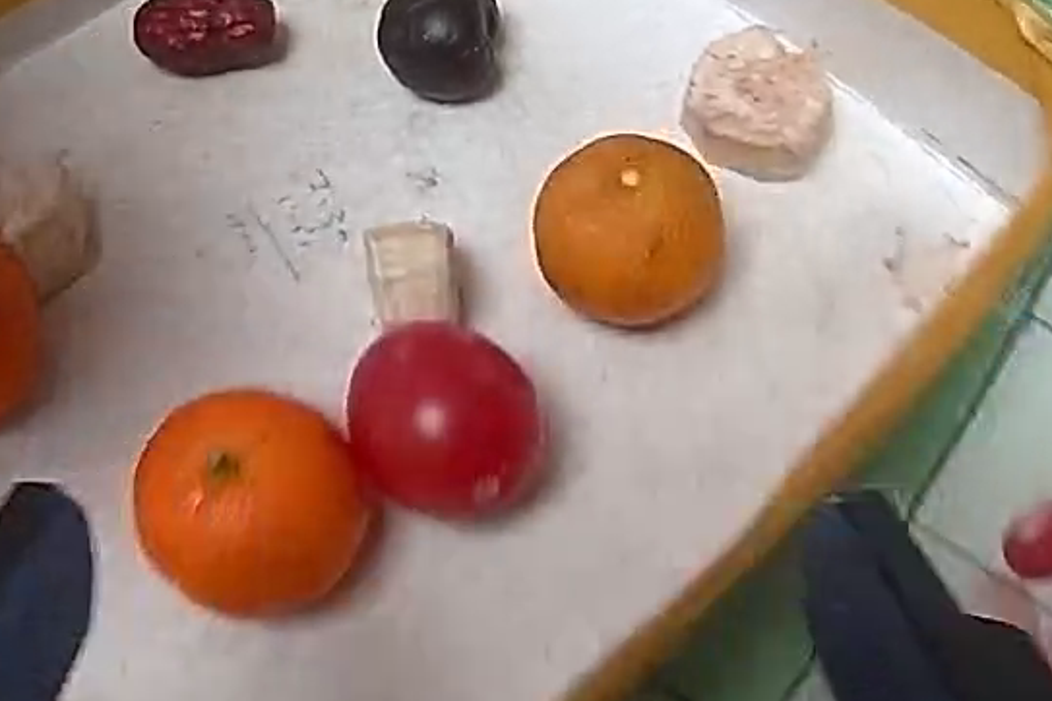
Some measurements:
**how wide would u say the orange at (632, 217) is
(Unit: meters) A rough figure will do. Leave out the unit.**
0.03

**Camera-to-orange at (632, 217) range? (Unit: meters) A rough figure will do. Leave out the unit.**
0.19

